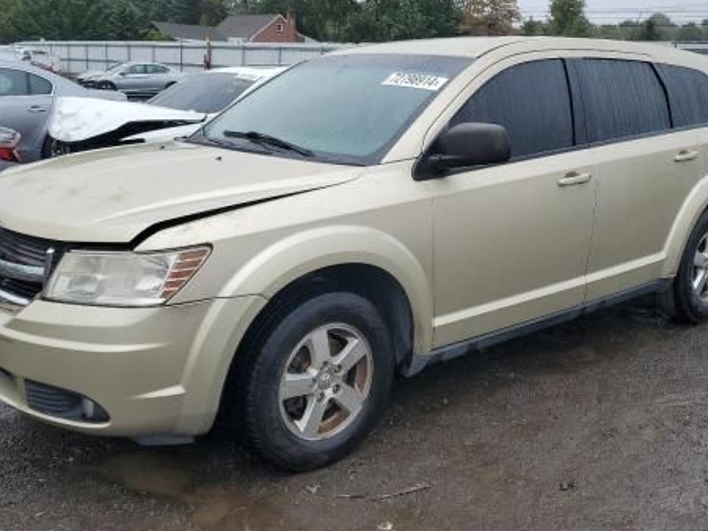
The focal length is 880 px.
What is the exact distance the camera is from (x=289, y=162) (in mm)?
3902

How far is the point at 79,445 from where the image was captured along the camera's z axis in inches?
155

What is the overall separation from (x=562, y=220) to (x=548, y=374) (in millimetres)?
934

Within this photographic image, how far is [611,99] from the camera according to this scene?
16.0ft

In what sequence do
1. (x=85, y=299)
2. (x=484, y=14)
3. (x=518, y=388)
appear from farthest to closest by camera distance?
(x=484, y=14)
(x=518, y=388)
(x=85, y=299)

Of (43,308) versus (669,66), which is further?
(669,66)

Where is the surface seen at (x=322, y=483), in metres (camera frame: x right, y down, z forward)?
(-0.13, 0.89, 3.63)

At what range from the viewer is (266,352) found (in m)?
3.39

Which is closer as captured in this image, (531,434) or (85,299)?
(85,299)

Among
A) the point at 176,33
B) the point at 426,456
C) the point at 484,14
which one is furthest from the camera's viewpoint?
the point at 176,33

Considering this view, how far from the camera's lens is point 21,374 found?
3.35m

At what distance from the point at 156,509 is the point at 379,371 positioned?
1057mm

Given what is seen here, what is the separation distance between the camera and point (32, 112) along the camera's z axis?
1053 centimetres

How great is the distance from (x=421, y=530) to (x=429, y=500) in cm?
23

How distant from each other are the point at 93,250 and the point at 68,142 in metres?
5.33

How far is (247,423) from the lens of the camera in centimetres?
344

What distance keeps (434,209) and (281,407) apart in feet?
3.59

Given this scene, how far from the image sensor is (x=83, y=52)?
46704mm

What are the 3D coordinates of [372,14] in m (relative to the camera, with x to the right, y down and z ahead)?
(1.61, -21.29, 74.76)

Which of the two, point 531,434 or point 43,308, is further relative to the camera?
point 531,434

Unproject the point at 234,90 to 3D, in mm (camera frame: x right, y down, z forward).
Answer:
(-1308, -1923, 9726)

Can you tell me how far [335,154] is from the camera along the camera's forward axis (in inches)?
156

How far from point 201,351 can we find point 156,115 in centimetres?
560
